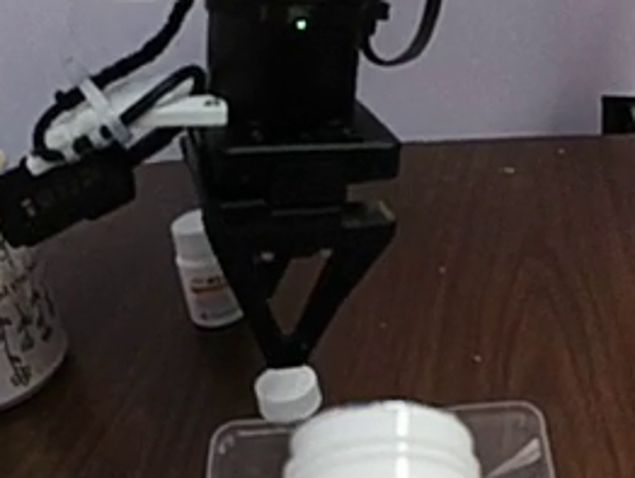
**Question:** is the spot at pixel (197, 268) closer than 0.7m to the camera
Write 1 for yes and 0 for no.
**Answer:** 1

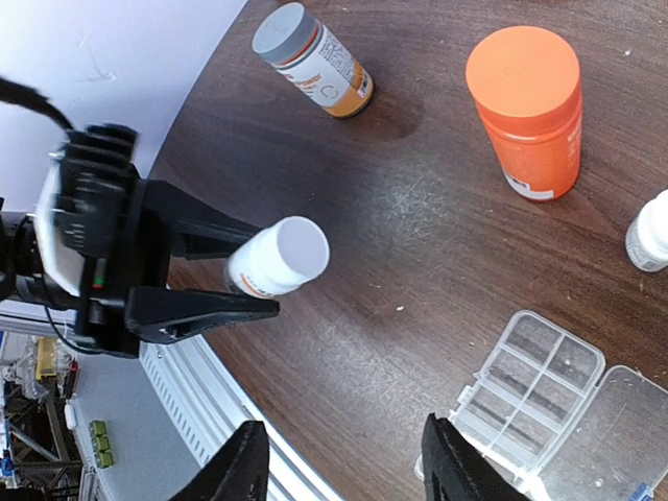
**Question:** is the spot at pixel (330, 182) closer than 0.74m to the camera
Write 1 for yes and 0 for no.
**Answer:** 1

